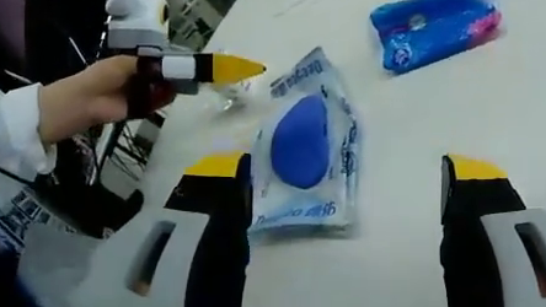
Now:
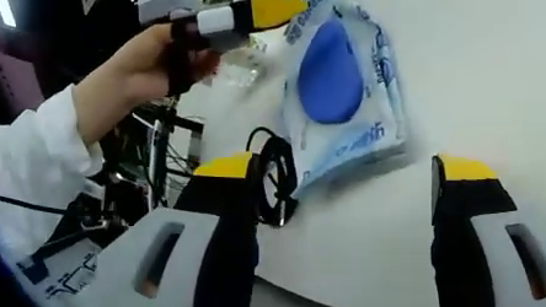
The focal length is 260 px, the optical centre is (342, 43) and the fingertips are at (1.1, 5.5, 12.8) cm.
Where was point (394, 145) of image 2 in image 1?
[340, 224]
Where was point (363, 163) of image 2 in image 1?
[312, 230]
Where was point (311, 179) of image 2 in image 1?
[264, 226]
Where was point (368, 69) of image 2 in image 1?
[336, 153]
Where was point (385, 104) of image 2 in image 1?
[342, 190]
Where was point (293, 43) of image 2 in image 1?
[276, 97]
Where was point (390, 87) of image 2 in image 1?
[350, 178]
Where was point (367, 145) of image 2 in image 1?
[318, 216]
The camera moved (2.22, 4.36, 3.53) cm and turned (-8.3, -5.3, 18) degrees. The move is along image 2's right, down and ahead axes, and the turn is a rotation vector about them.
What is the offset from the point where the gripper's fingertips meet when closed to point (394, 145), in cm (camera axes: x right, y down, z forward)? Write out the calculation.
Same point in image 1: (340, 224)
Lens distortion: too large to triangulate
Depth ≈ 13.8 cm
Right of the camera ≈ 2.9 cm
Down from the camera ≈ 5.8 cm
From the fingertips = (right, down, depth) - fingertips = (2.9, 5.8, 13.8) - (1.1, 5.5, 12.8) = (1.8, 0.3, 1.0) cm
Between the fingers? maybe
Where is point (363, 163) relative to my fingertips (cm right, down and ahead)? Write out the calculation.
Same point in image 1: (312, 230)
Lens distortion: too large to triangulate
Depth ≈ 15.2 cm
Right of the camera ≈ 1.3 cm
Down from the camera ≈ 7.6 cm
From the fingertips = (right, down, depth) - fingertips = (1.3, 7.6, 15.2) - (1.1, 5.5, 12.8) = (0.2, 2.1, 2.4) cm
Between the fingers? no
